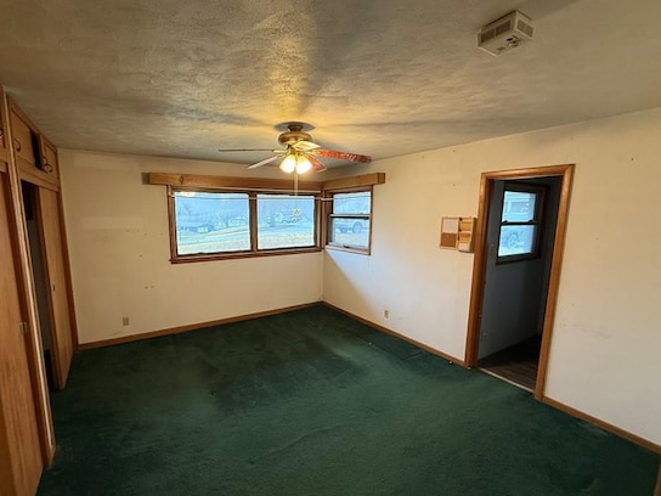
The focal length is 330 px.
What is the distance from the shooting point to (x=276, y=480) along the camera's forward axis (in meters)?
1.96

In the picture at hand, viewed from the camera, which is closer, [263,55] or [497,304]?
[263,55]

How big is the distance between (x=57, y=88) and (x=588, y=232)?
12.0 feet

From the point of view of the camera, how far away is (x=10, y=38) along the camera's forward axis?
1270mm

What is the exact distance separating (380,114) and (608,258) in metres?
1.96

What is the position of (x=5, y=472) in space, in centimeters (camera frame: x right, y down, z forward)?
(-122, 84, 113)

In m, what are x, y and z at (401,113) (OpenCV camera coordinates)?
(0.48, -0.92, 2.37)

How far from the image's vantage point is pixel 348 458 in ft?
7.13

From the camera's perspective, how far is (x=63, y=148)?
3.34 m

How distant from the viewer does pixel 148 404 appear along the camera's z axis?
2657 mm

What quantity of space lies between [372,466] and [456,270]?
213 centimetres

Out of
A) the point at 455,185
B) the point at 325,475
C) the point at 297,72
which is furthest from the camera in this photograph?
the point at 455,185

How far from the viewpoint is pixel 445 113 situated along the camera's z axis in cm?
239

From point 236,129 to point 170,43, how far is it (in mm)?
1334

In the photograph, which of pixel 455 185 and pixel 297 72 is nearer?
pixel 297 72

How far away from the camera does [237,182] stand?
4429 mm

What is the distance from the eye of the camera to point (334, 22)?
126 cm

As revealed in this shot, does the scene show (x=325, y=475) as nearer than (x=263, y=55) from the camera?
No

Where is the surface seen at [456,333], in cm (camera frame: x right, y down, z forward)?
(131, 91, 360)

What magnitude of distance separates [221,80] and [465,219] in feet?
8.58

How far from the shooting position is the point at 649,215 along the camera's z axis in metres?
2.40

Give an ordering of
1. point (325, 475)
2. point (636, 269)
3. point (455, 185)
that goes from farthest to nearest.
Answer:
point (455, 185) > point (636, 269) > point (325, 475)

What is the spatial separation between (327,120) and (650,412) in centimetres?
304
